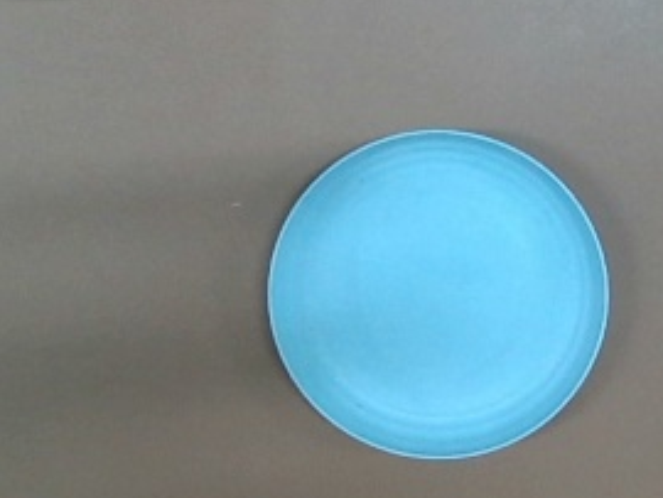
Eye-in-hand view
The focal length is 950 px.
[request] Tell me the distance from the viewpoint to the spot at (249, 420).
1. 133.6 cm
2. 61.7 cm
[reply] 2.
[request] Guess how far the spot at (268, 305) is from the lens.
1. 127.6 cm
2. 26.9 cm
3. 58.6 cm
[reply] 3.
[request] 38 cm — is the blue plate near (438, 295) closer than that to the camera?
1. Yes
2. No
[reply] 2.
